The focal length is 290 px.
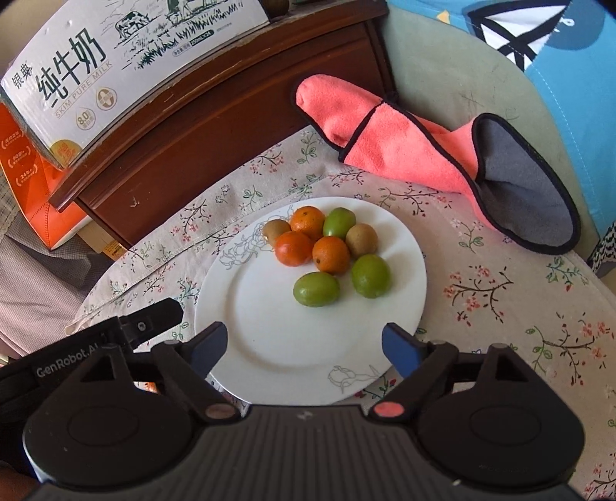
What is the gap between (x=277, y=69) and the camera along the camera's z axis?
0.276m

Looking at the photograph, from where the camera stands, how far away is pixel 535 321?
0.504 ft

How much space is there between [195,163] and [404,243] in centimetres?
26.3

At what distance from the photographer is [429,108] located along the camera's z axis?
0.969 ft

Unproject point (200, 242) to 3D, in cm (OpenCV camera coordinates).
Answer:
(-13.2, -2.2, 35.1)

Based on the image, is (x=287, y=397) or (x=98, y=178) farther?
(x=98, y=178)

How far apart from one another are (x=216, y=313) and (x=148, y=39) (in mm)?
334

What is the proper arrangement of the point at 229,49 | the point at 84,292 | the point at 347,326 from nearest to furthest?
the point at 347,326 < the point at 229,49 < the point at 84,292

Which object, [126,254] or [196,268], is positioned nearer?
[196,268]

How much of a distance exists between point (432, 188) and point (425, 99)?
134 millimetres

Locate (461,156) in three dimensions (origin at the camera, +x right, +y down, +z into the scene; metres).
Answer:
(0.153, -0.101, 0.237)

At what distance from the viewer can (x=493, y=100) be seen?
0.616 feet

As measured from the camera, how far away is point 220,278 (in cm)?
27.6

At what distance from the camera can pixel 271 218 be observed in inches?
11.88

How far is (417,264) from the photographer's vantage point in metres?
0.207

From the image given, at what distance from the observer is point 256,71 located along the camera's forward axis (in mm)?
269

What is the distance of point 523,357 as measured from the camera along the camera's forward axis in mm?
145

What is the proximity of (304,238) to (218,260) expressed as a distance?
101mm

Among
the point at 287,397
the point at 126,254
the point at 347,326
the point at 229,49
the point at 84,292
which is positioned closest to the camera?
the point at 287,397

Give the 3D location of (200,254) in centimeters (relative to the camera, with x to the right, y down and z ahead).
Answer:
(-12.6, -0.7, 33.4)

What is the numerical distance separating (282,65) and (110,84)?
22.1 cm

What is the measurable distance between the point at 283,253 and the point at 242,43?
0.733 feet
